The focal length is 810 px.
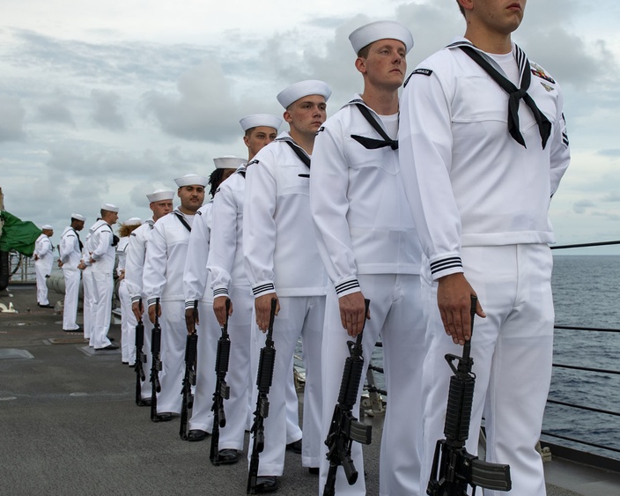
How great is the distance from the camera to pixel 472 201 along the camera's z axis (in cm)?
288

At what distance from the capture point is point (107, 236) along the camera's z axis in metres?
12.8

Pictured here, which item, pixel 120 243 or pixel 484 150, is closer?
pixel 484 150

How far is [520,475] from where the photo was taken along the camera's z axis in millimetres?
2948

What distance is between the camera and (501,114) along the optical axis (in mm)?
2902

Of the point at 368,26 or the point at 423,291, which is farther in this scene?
the point at 368,26

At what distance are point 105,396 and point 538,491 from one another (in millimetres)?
5385

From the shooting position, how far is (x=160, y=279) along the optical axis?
22.4 feet

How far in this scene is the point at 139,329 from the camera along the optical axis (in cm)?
724

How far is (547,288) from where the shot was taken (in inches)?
113

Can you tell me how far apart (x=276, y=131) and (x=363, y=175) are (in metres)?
2.10

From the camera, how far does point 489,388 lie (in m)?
2.94

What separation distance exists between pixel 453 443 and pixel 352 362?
0.83 meters

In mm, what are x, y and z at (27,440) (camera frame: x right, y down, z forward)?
(-1873, 1280, 5254)

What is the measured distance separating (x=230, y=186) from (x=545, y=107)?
2664mm

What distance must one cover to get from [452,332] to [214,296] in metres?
2.49

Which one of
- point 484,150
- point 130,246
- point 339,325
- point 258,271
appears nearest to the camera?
point 484,150

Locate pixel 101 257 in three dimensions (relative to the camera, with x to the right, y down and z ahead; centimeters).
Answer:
(-338, 16, 1296)

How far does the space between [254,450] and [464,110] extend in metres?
2.15

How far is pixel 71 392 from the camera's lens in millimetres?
7678

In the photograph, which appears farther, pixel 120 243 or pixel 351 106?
pixel 120 243

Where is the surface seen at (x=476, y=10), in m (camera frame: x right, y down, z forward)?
(0.60, -0.86, 2.96)

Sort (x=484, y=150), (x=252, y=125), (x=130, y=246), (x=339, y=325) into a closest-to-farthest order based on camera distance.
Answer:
1. (x=484, y=150)
2. (x=339, y=325)
3. (x=252, y=125)
4. (x=130, y=246)
